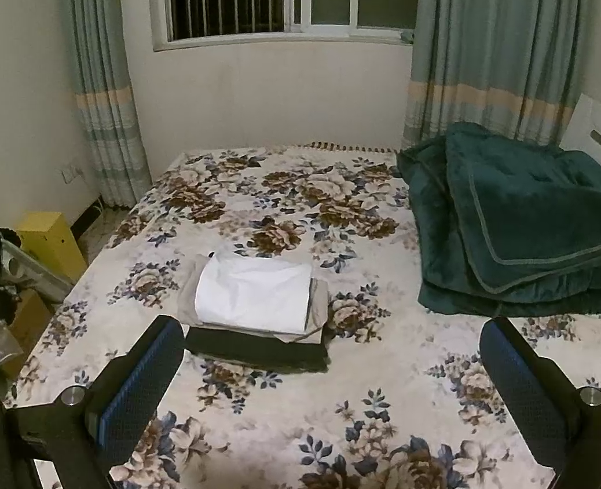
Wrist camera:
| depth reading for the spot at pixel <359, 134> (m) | 1.7 |
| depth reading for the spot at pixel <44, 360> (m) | 0.8 |
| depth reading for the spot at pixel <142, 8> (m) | 1.5 |
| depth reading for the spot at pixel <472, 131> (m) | 1.2 |
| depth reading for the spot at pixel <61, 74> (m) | 1.5 |
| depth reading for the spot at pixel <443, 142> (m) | 1.2 |
